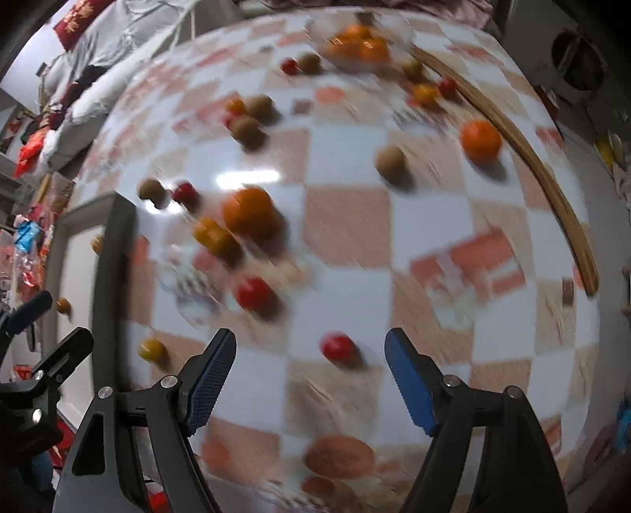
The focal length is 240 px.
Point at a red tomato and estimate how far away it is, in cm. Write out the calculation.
Position in the image: (336, 347)
Endpoints: (321, 350), (354, 344)
Size in pixels = sqrt((354 - 321)**2 + (350 - 344)**2) = 34 px
True size ~ 2.1 cm
Depth = focal length * true size / size in pixels = 240 * 2.1 / 34 = 14.8 cm
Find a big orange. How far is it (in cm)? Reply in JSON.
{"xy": [249, 211], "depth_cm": 15.4}
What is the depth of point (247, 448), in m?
0.150
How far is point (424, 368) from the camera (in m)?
0.078
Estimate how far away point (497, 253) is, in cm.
14.6
